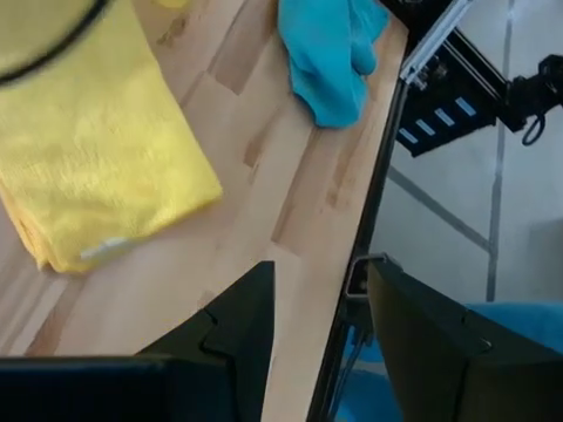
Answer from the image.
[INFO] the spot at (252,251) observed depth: 35 centimeters
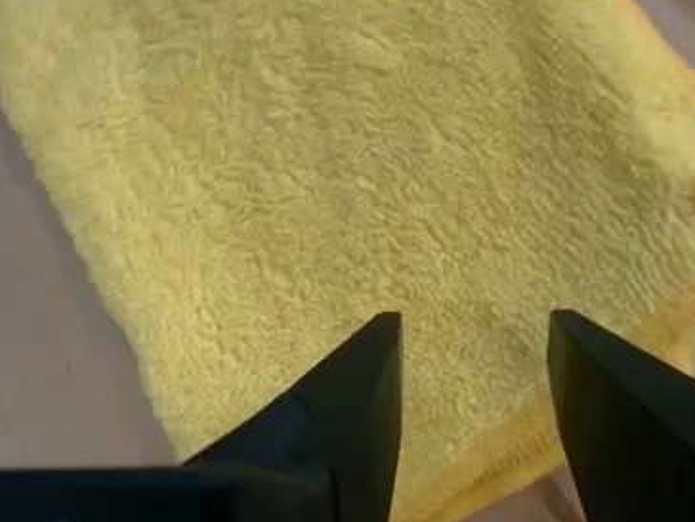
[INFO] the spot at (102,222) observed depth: 19 centimeters
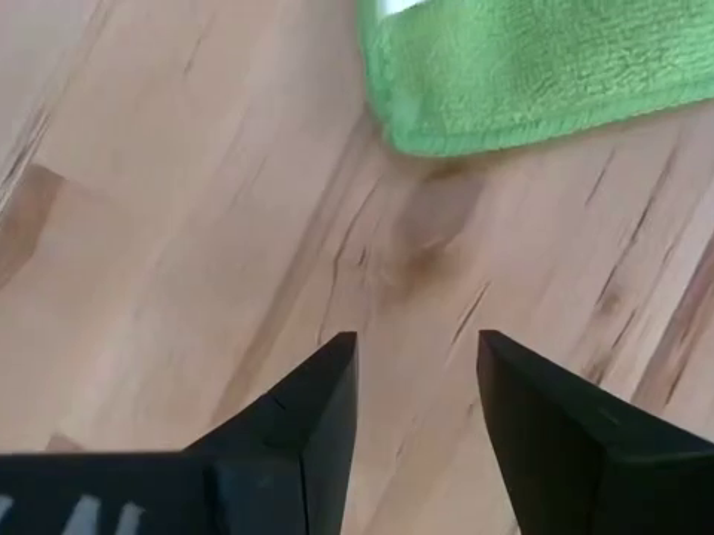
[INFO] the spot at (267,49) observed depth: 13 centimeters
